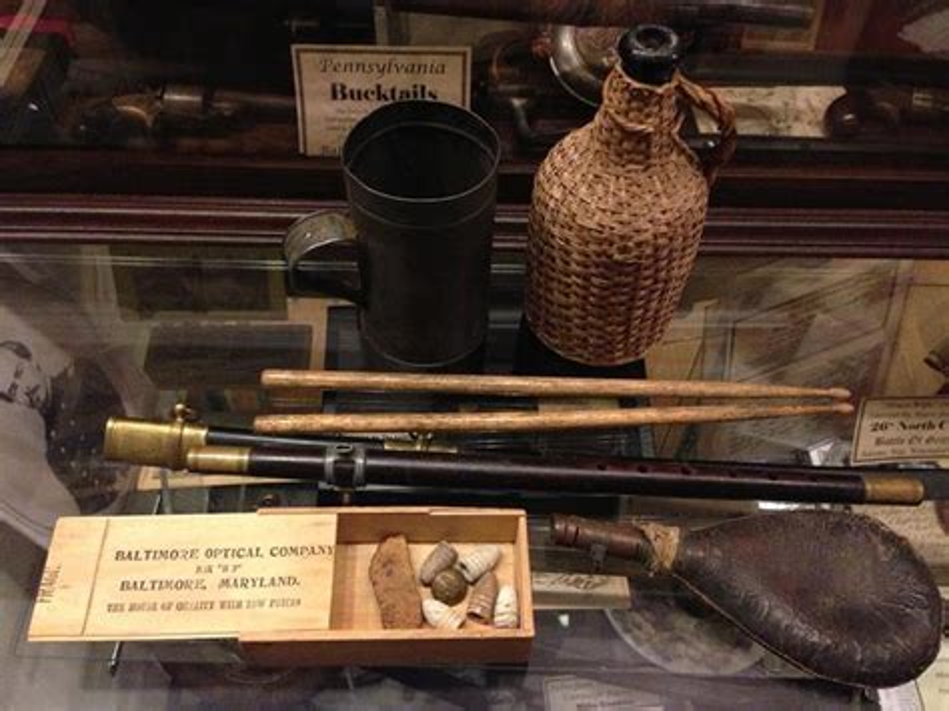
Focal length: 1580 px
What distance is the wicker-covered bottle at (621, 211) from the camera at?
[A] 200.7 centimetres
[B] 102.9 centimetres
[B] 102.9 centimetres
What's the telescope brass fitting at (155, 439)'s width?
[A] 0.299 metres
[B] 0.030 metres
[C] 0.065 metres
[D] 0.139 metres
[B] 0.030 metres
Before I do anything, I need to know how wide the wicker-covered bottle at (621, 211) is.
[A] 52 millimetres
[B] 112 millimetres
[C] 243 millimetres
[B] 112 millimetres
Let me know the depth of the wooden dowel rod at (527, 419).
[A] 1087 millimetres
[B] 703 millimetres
[A] 1087 millimetres
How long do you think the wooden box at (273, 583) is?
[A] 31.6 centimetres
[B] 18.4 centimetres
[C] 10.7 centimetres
[A] 31.6 centimetres
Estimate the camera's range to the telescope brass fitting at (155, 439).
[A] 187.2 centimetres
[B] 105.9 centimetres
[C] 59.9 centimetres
[B] 105.9 centimetres
